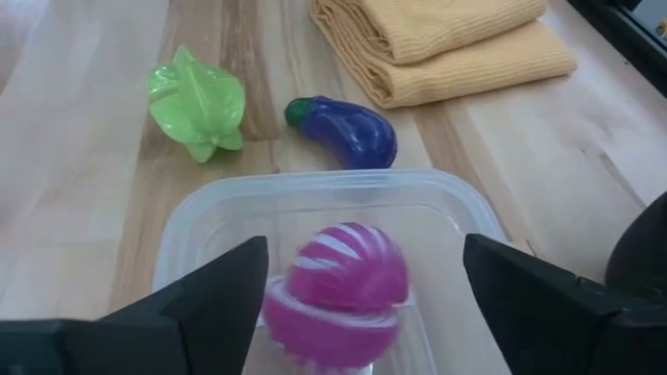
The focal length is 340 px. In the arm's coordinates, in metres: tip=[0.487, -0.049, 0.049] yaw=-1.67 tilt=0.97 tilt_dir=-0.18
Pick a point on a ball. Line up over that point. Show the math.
Ball: at (339, 286)
Where the gripper would land: (357, 269)
Gap right in the image ≈ -0.007 m
Gap up in the image ≈ -0.007 m
Image right, in the arm's axes = (cos(yaw), sin(yaw)) = (cos(-1.67), sin(-1.67)) = (-0.099, -0.995)
Image up, in the arm's axes = (-sin(yaw), cos(yaw)) = (0.995, -0.099)
Move = gap right × image right + gap up × image up = -0.007 × (-0.099, -0.995) + (-0.007) × (0.995, -0.099) = (-0.006, 0.008) m
Goal = tip + move = (0.487, -0.049) + (-0.006, 0.008) = (0.481, -0.041) m
Length of the move = √((-0.006)² + 0.008²) = 0.010 m
Lined up already (within 0.02 m)? 0.010 < 0.02, so yes
